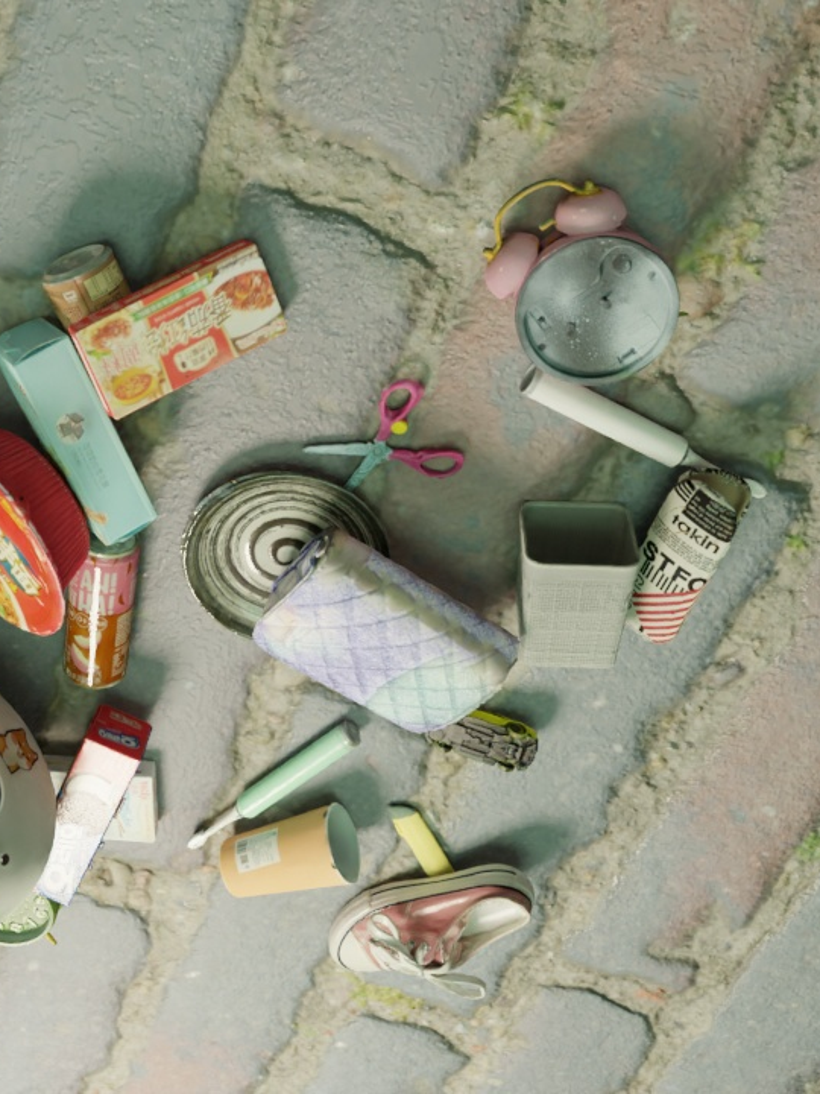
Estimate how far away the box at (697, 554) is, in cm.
113.9
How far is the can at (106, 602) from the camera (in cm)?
120.6
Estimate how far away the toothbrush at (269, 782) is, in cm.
133.2
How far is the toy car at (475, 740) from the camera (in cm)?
127.3
